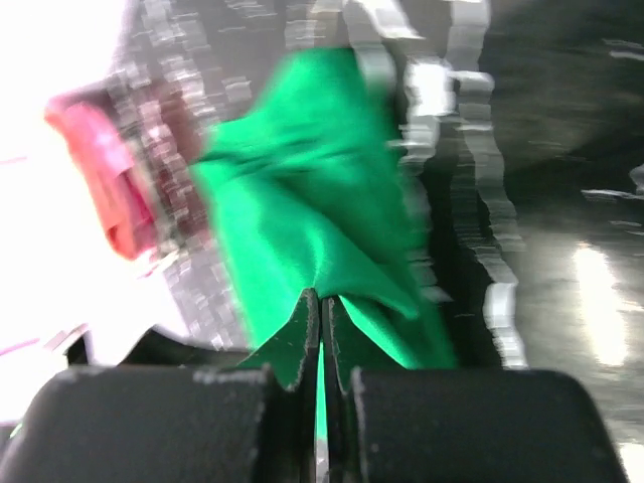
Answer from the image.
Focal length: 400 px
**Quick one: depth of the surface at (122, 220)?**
Roughly 530 mm.

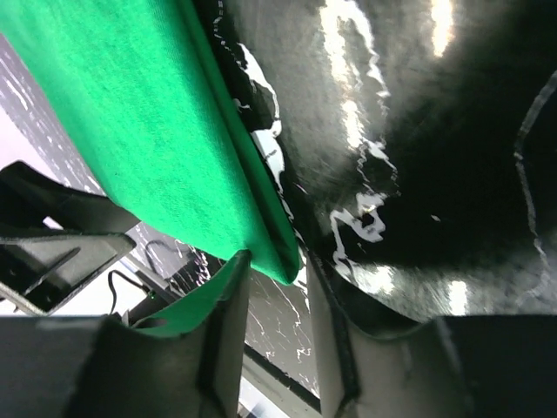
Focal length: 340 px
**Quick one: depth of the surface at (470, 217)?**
Roughly 84 mm.

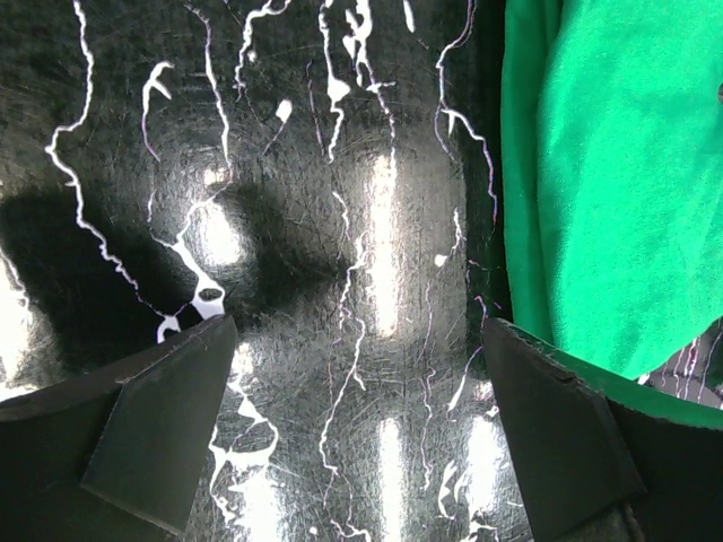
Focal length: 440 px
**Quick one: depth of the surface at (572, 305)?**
Roughly 192 mm.

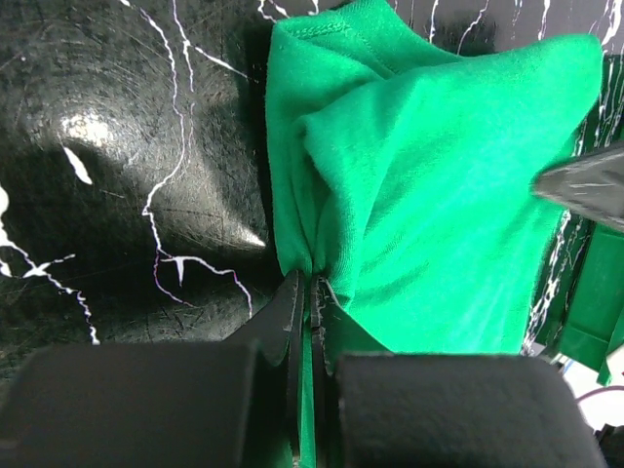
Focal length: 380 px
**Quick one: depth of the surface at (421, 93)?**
Roughly 134 mm.

